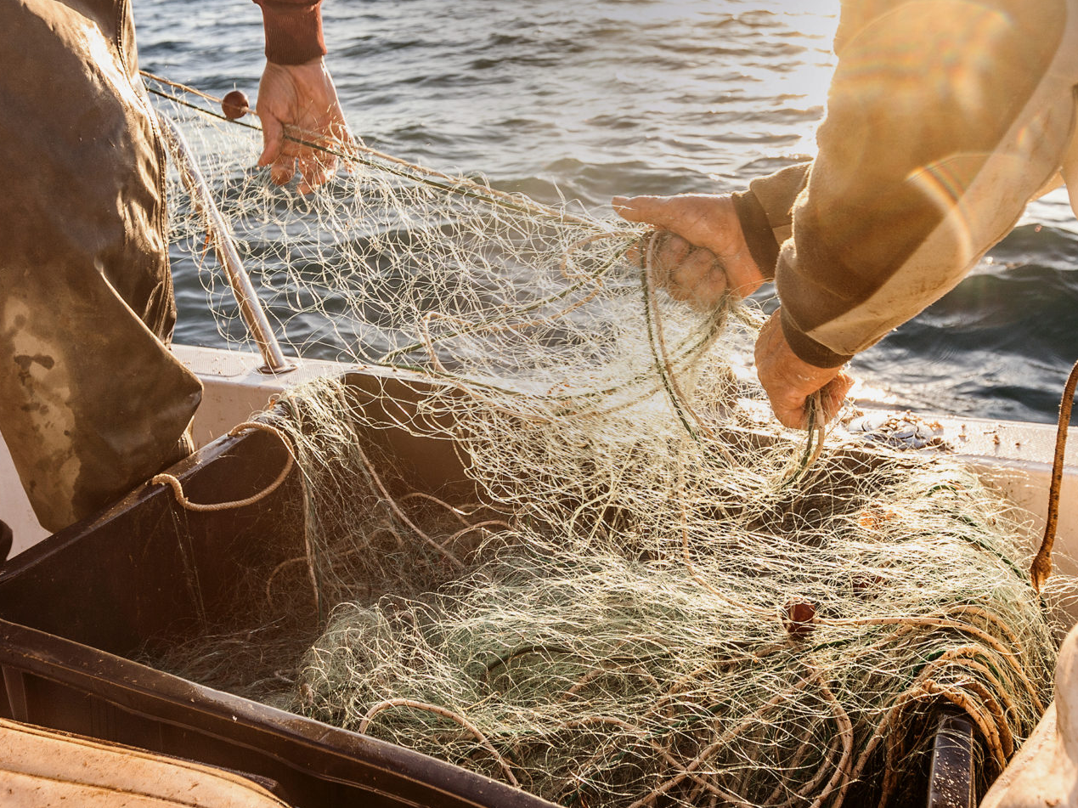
What's the camera depth reading for the stainless steel rod in centimeters? Approx. 150 centimetres
